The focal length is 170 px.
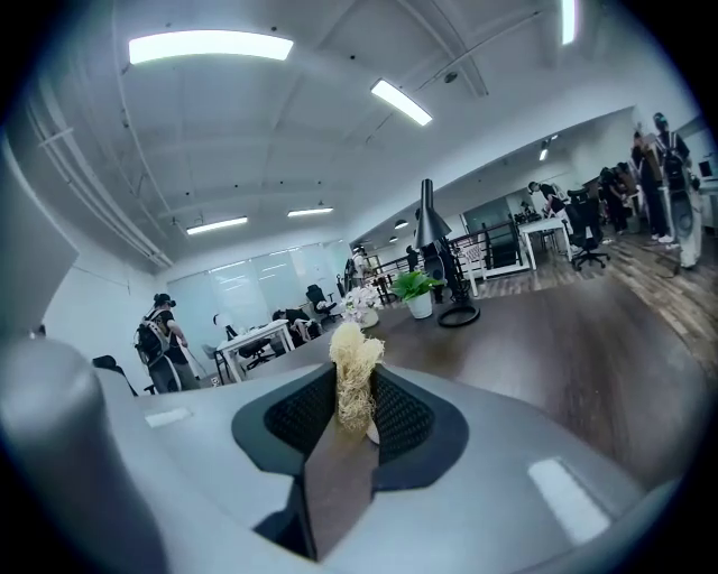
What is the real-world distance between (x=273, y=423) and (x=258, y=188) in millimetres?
4620

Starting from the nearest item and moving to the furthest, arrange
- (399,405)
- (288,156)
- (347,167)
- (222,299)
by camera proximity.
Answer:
(399,405)
(288,156)
(222,299)
(347,167)

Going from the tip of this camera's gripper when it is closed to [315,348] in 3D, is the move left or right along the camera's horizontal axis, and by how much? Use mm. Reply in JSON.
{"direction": "left", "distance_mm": 182}

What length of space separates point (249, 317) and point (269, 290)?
0.85 meters

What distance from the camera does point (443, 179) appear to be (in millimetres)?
2926

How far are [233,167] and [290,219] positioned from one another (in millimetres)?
2278

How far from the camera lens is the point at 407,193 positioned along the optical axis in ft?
11.70

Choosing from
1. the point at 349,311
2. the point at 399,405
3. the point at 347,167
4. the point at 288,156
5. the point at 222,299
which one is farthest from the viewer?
the point at 347,167

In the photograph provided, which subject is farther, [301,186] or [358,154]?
[301,186]

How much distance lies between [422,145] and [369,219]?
2324mm

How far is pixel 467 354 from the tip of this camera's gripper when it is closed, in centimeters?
35.6

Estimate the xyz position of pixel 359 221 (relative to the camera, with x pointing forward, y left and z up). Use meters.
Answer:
(4.950, -0.083, 1.813)

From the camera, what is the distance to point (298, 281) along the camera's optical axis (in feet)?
15.21

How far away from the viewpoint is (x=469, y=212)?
3590 millimetres

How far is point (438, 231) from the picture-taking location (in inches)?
19.93

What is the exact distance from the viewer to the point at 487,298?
552mm

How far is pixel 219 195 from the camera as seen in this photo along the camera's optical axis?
9.529ft

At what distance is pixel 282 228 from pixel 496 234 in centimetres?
536.8

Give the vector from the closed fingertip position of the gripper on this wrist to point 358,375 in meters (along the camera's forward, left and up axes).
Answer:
(-0.013, -0.008, -0.003)

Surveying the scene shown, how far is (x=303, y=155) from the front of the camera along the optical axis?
9.816 ft

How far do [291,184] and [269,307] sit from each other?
3.19 m

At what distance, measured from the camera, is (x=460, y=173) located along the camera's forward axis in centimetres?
265.2

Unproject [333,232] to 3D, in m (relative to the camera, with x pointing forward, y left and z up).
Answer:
(5.470, 0.763, 1.620)

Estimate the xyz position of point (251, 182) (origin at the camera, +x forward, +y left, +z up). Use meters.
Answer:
(3.077, 2.311, 2.192)

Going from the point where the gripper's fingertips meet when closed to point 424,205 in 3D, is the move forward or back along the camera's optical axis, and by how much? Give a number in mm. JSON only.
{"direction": "forward", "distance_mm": 447}

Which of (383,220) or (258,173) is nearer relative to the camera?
(258,173)

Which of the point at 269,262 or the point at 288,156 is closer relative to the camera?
the point at 288,156
